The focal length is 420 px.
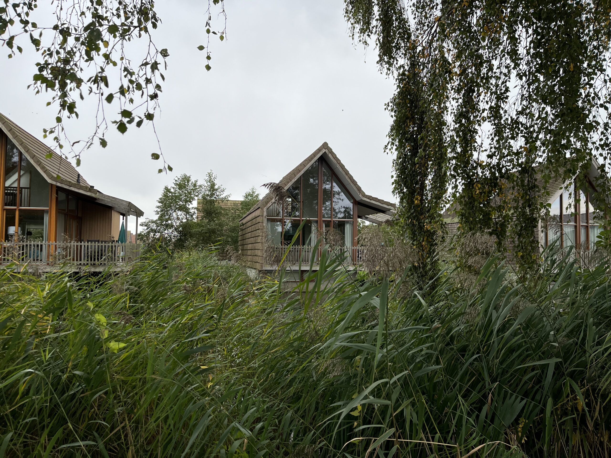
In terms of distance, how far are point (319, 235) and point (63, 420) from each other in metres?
1.68

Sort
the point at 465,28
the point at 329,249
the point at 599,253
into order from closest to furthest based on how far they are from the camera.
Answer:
the point at 329,249 → the point at 599,253 → the point at 465,28

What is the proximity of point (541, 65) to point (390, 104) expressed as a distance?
2750mm

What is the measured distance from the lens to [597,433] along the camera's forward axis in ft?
7.77

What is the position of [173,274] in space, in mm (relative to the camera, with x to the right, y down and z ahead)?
(-1370, 472, 4332)

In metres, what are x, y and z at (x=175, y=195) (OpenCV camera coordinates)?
(-8.98, -2.29, 28.72)

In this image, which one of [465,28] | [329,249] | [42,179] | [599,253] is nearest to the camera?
[329,249]

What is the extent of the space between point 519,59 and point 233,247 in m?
4.08

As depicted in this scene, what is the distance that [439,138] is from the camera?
5164 mm

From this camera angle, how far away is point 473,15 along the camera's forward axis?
463 cm

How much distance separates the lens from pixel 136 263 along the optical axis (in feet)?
14.6

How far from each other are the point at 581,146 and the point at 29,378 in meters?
4.42

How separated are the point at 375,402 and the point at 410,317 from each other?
0.97 metres

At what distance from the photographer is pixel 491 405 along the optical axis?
87.4 inches

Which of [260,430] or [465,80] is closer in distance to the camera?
[260,430]

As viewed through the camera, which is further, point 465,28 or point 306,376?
point 465,28

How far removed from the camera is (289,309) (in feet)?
10.5

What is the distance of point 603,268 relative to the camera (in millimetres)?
3205

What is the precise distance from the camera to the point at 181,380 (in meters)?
2.20

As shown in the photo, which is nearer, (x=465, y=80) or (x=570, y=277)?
(x=570, y=277)

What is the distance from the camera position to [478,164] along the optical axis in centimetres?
454

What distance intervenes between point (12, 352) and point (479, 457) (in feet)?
8.17

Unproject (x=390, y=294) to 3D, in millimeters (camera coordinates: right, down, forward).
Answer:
(560, 433, 2738)
